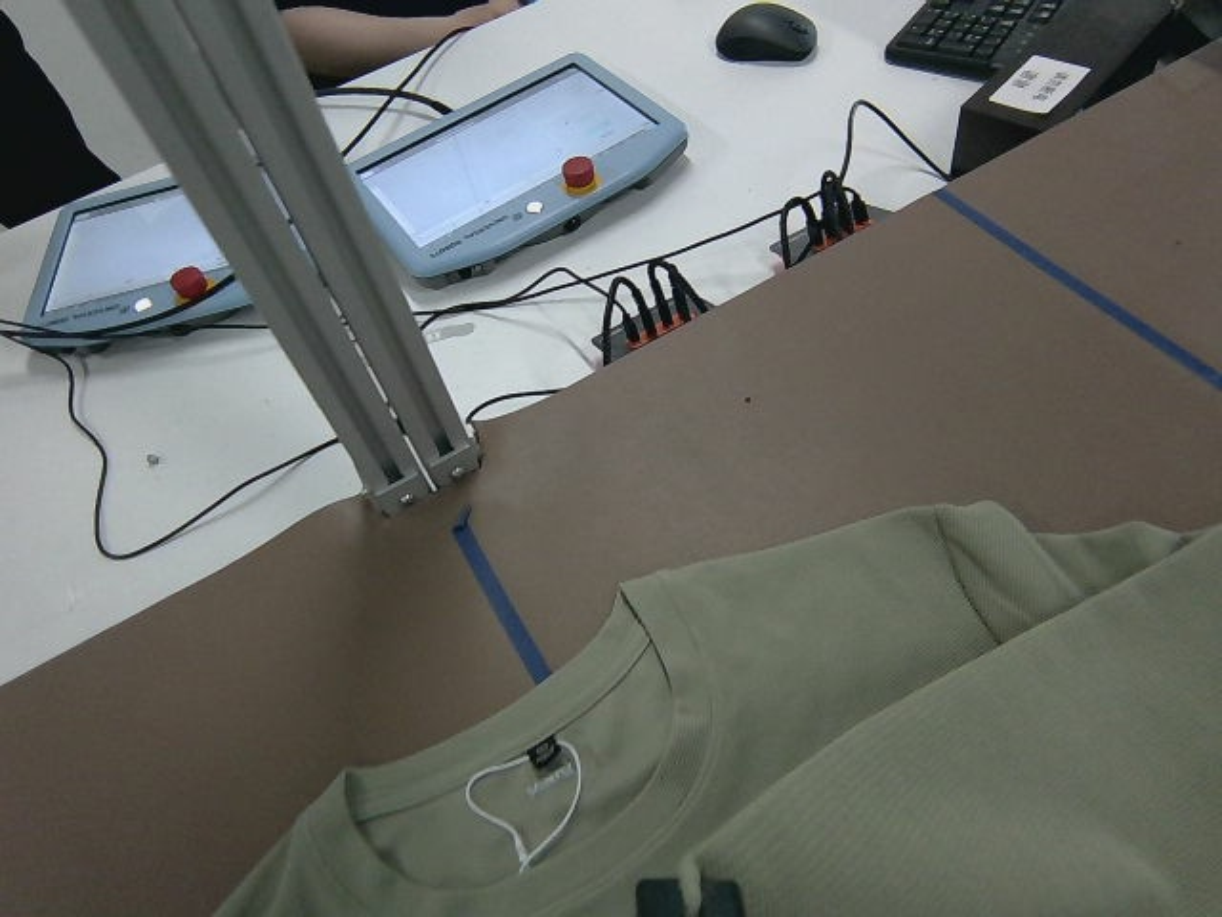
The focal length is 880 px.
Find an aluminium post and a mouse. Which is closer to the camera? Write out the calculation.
Aluminium post: pixel (289, 251), depth ≈ 37.8 cm
Mouse: pixel (764, 29), depth ≈ 92.7 cm
Depths: 37.8 < 92.7
Answer: aluminium post
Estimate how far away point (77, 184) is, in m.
1.28
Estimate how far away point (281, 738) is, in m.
0.44
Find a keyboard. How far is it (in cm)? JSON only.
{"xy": [993, 29], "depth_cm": 87.8}
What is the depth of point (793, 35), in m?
0.92
